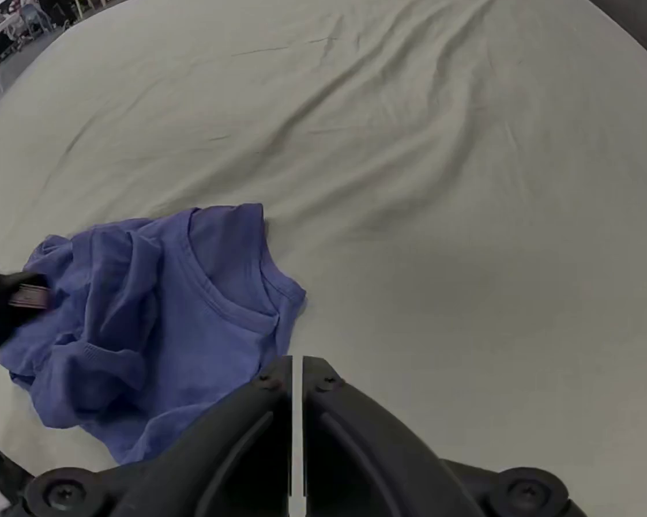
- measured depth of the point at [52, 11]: 3.077 m
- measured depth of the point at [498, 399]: 0.195 m
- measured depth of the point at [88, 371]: 0.175 m
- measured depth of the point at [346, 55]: 0.396 m
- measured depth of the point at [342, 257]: 0.257 m
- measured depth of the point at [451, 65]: 0.359 m
